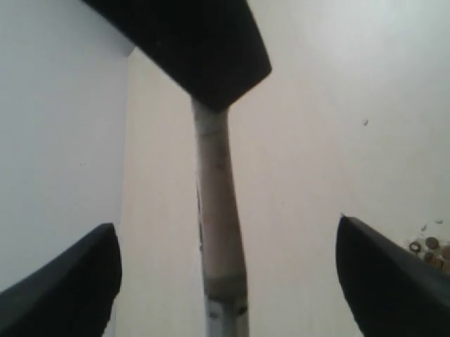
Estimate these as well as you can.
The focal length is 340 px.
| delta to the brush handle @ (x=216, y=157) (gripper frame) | Left by 4 mm, up by 36 mm and back by 8 mm |
